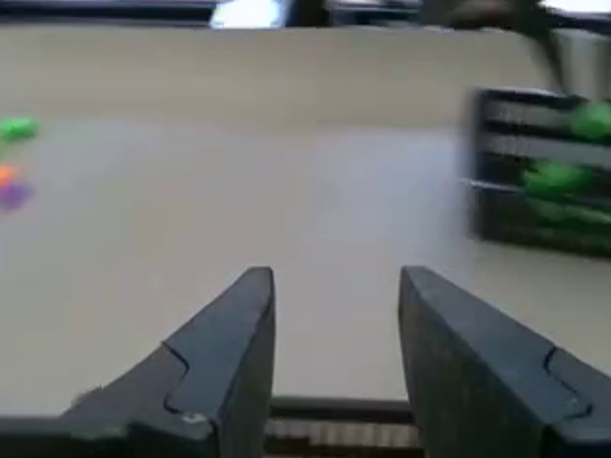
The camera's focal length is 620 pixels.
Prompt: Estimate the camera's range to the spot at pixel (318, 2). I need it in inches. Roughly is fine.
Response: ~22 inches

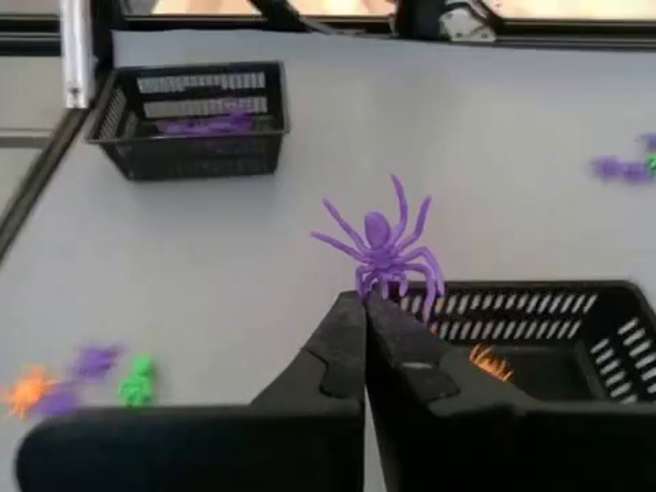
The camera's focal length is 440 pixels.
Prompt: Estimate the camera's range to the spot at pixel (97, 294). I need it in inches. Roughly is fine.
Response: ~12 inches

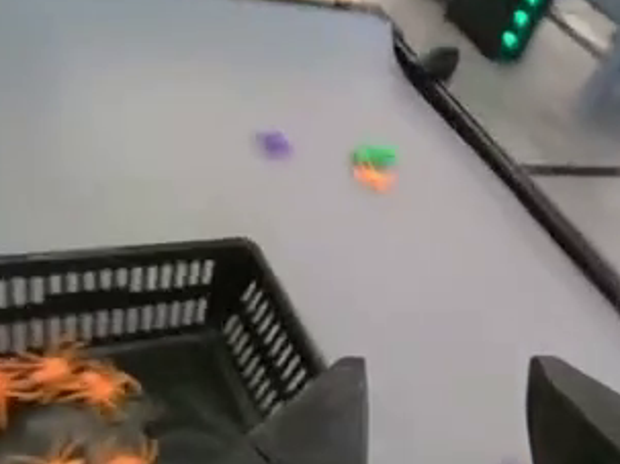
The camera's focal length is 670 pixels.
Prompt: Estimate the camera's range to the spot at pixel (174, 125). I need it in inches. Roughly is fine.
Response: ~19 inches

